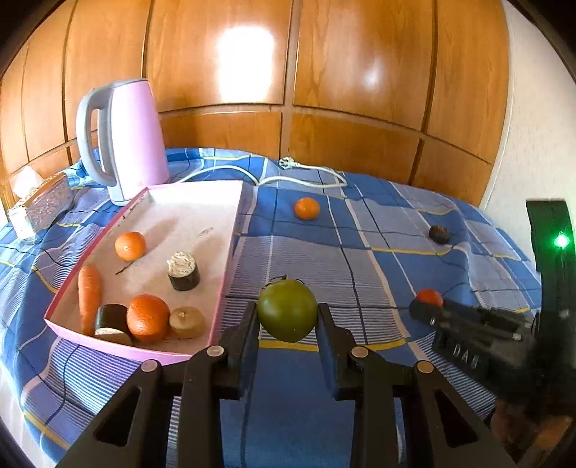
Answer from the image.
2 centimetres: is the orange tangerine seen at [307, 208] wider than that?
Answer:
Yep
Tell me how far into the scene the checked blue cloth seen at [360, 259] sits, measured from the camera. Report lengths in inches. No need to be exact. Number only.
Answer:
11
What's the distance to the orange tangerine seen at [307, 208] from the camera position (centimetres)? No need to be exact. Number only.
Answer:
33
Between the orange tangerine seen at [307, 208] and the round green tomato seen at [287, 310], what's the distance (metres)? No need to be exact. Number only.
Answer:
0.24
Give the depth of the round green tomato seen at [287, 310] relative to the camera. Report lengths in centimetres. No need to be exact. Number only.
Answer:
10
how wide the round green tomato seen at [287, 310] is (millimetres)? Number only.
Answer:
33
